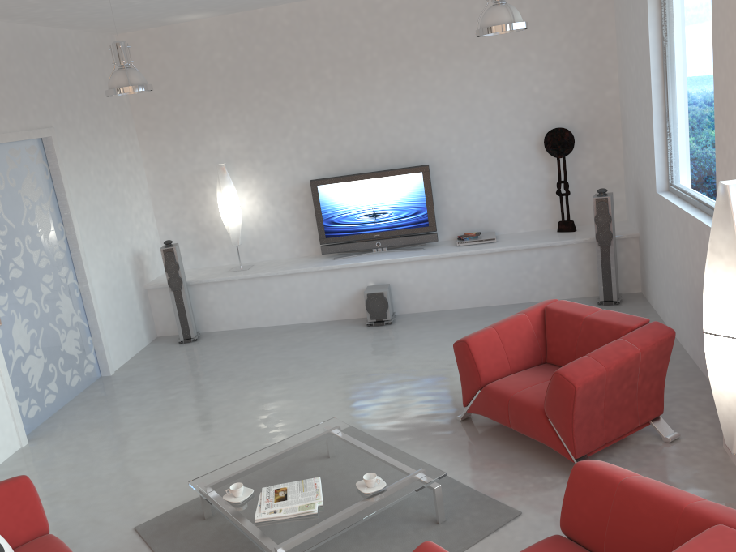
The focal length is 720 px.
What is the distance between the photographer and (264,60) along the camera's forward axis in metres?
8.11

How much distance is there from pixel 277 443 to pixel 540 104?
4.93m

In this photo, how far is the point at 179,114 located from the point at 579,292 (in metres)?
4.97

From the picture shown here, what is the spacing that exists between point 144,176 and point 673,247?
5949 mm

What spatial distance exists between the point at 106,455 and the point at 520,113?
538 centimetres

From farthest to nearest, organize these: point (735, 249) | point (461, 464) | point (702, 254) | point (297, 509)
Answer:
point (702, 254) → point (461, 464) → point (297, 509) → point (735, 249)

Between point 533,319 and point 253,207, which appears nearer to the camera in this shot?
point 533,319

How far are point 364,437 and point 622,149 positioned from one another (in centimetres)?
485

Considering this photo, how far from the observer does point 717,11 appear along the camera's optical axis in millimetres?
3752

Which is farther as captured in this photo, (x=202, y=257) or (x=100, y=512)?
(x=202, y=257)

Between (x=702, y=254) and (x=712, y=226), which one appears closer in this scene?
(x=712, y=226)

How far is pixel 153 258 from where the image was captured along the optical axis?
8.66 meters

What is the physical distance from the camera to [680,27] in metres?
5.62

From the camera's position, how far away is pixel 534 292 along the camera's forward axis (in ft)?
25.4

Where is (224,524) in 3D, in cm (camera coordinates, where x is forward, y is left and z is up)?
(441, 88, -152)

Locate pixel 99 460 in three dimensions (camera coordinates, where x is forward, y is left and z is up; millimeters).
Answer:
(5543, 2082, -1425)

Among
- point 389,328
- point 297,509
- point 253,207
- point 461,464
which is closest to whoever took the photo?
point 297,509

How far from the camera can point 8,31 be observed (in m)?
6.38

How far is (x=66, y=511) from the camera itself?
191 inches

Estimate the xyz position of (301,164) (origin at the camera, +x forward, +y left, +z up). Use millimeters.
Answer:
(8364, 771, 1303)

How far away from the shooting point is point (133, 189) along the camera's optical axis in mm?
8334

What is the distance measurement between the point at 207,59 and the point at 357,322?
3454mm

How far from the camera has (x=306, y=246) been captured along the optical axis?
339 inches
